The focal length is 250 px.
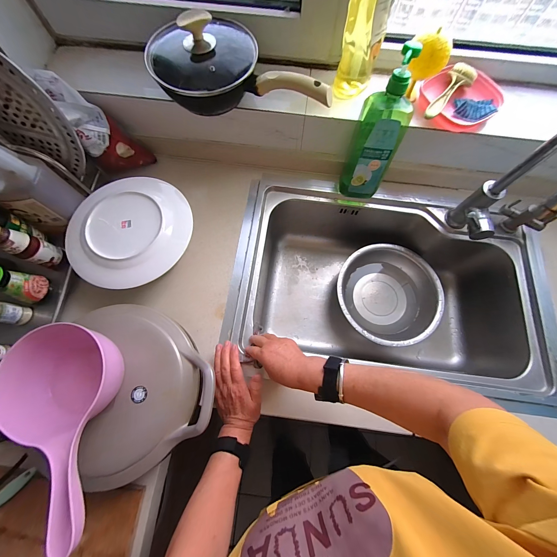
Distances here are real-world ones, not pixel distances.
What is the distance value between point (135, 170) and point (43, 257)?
0.30 m

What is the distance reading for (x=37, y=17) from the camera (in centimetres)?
52.8

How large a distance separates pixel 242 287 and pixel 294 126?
378 millimetres

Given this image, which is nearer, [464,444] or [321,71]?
[464,444]

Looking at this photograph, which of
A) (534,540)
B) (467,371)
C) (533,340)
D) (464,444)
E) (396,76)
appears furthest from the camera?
(467,371)

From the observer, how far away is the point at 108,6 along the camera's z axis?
554mm

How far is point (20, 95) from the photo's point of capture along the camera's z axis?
0.39 m

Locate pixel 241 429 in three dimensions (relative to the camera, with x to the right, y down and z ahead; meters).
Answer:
(-0.065, 0.265, 0.435)

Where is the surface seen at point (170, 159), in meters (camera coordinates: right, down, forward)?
(-0.291, -0.320, 0.667)

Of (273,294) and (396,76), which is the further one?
(273,294)

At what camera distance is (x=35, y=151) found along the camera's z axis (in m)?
0.47

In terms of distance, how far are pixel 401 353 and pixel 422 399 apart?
0.46m

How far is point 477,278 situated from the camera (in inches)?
26.18

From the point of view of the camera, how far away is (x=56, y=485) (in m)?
0.27

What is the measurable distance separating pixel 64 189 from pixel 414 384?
70.5cm

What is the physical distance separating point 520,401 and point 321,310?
454 mm

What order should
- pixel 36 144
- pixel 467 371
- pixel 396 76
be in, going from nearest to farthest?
pixel 396 76, pixel 36 144, pixel 467 371

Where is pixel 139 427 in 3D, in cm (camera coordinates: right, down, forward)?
(-21.4, 23.0, 38.3)

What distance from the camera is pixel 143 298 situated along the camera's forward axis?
0.52 m

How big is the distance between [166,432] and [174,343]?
13.4 centimetres

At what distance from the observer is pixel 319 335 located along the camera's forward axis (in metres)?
0.72

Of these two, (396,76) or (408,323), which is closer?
(396,76)

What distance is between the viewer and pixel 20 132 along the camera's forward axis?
0.44 metres
